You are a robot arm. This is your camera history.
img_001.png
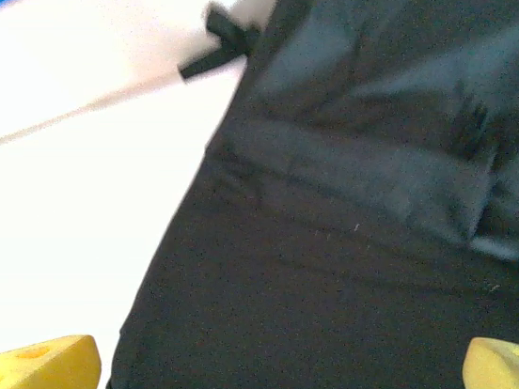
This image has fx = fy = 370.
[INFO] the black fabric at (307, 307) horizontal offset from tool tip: right 1.7 centimeters
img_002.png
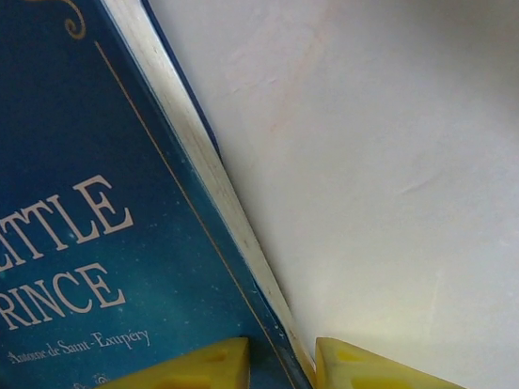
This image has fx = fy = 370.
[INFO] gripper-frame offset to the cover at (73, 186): left 4.8 centimeters; up 4.2 centimeters; forward 0.9 centimeters
